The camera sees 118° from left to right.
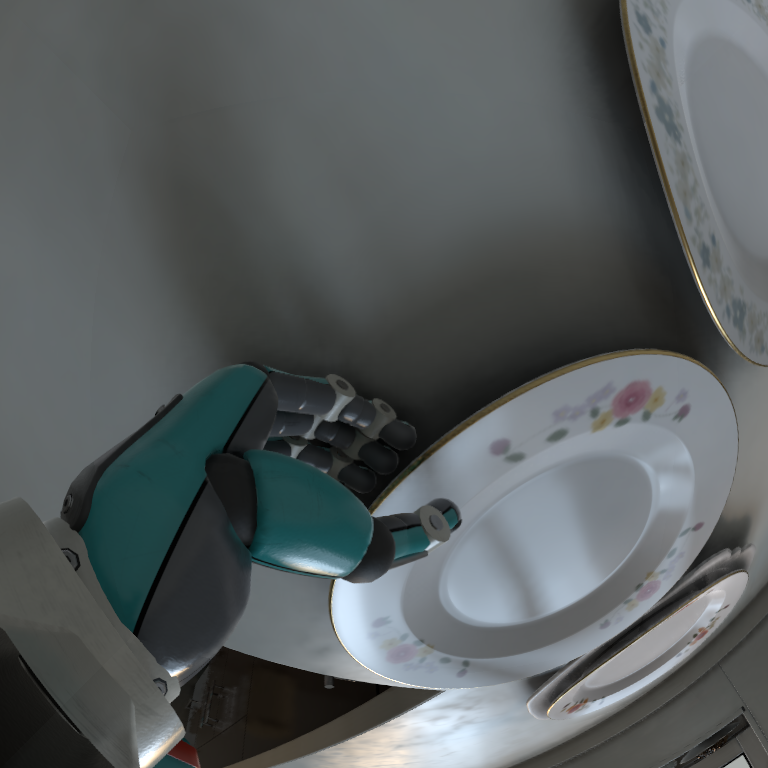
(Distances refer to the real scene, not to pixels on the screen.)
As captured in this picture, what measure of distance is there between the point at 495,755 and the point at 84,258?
0.82 m

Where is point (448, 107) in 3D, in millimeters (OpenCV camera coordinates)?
(21, -89, 96)

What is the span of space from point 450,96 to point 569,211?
0.06 meters

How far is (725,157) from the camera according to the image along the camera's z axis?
3.77 inches

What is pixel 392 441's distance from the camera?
0.390ft

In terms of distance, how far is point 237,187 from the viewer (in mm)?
100

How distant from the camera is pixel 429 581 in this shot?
0.15m

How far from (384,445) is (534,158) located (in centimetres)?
11.6

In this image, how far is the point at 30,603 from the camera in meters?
0.02

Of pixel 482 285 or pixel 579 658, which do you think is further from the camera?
pixel 579 658

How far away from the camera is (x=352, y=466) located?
12.6 cm

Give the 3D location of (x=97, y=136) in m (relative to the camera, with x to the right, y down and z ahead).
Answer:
(-0.101, -0.088, 0.084)

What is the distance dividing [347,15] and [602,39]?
0.10 m

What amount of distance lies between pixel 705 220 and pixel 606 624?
24.0cm

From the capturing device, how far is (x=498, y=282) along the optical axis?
119 millimetres

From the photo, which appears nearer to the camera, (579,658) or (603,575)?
(603,575)

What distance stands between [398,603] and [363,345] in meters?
0.11

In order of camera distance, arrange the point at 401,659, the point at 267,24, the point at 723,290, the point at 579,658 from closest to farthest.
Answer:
the point at 267,24, the point at 723,290, the point at 401,659, the point at 579,658

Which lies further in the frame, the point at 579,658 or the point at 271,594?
the point at 579,658

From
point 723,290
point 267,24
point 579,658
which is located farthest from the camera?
point 579,658

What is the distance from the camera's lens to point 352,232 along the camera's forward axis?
0.357 ft

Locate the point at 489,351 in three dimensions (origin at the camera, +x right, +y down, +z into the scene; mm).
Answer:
(37, -11, 128)

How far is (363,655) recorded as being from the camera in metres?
0.15
